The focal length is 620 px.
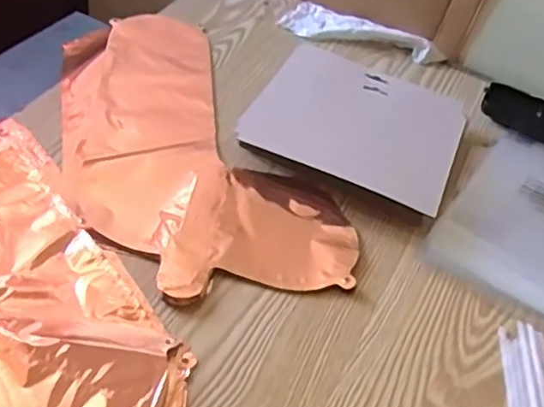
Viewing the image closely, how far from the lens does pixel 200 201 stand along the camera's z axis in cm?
56.1

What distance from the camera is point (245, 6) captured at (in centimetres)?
82.8

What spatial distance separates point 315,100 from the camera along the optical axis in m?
0.66

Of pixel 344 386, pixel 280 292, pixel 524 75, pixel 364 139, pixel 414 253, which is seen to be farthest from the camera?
pixel 524 75

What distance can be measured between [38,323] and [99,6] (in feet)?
2.73

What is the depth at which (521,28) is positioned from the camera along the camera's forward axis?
29.99 inches

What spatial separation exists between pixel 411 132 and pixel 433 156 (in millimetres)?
35

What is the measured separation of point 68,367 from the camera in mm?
431

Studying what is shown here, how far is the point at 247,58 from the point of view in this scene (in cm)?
74.8

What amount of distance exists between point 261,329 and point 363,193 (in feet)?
0.62

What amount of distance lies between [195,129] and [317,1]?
1.096ft

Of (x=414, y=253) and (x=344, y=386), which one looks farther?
(x=414, y=253)

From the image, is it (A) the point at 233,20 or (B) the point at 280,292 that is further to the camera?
(A) the point at 233,20

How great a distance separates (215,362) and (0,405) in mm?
153

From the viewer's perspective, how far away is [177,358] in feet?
1.48

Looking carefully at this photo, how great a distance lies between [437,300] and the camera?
1.782 feet

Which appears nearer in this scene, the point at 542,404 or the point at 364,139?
the point at 542,404

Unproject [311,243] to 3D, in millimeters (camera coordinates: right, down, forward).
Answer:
(33, 35, 554)

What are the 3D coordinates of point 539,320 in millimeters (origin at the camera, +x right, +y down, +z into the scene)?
(220, 96, 550)

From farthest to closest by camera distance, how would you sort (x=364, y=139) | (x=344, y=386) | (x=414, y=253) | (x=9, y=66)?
(x=9, y=66) → (x=364, y=139) → (x=414, y=253) → (x=344, y=386)

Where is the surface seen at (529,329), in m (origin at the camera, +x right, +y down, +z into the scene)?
(0.205, 0.101, 0.533)

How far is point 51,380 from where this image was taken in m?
0.42

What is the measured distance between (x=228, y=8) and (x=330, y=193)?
349mm
